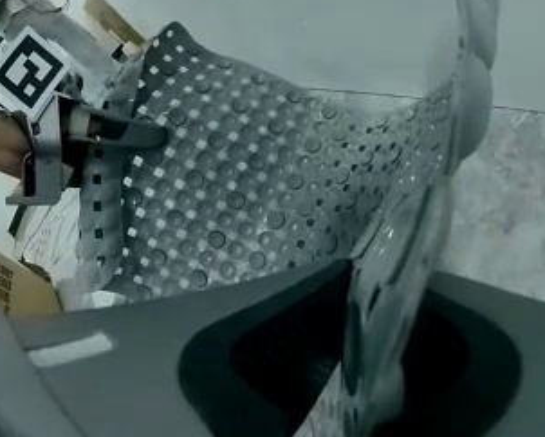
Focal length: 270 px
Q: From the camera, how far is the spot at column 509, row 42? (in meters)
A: 0.18
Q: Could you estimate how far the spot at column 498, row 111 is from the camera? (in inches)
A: 11
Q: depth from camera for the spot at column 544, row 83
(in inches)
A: 8
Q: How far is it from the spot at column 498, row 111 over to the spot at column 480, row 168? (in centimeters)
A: 10
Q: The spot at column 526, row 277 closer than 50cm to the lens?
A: Yep.
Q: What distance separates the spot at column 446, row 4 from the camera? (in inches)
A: 7
